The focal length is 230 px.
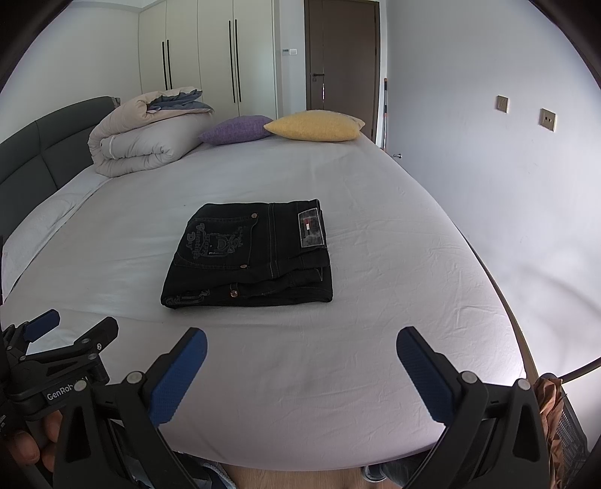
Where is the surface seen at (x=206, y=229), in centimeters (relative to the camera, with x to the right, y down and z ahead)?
(-16.6, -5.6, 38.3)

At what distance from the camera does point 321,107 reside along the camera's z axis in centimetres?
277.8

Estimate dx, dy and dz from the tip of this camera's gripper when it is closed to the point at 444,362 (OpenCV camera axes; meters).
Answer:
(0.059, 0.006, -0.053)

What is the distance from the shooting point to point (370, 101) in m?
2.667

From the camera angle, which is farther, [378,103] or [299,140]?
[378,103]

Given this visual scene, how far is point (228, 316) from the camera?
284mm

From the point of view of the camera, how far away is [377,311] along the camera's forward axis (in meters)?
0.281

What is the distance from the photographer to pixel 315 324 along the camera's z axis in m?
0.273

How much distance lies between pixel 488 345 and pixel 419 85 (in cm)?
244.1

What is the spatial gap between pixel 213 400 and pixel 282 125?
1040 millimetres

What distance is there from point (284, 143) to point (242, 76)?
2.125m

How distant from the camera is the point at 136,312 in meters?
0.284

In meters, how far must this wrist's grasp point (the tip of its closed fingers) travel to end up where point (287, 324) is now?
0.151

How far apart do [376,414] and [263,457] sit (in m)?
0.117

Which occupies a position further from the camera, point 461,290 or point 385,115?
point 385,115

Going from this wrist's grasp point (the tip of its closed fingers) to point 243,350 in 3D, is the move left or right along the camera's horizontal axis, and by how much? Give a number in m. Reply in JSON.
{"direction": "left", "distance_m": 0.067}

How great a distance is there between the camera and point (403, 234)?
401 millimetres

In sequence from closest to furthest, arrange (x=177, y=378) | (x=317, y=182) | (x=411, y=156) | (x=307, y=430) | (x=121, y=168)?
(x=177, y=378) → (x=307, y=430) → (x=317, y=182) → (x=121, y=168) → (x=411, y=156)

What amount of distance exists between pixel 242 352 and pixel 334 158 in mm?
716

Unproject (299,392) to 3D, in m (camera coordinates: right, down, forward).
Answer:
(-0.001, 0.133, 0.208)

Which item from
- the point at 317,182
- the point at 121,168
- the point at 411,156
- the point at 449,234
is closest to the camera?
the point at 449,234

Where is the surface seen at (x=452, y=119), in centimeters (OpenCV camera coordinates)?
(114.5, -106.9, 122.1)

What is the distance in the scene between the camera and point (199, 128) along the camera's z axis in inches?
42.83

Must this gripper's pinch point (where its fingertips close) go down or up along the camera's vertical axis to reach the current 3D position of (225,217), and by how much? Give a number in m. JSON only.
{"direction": "up", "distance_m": 0.116}

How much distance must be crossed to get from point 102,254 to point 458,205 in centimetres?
194.2

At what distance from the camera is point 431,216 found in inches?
17.36

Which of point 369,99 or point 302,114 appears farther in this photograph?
point 369,99
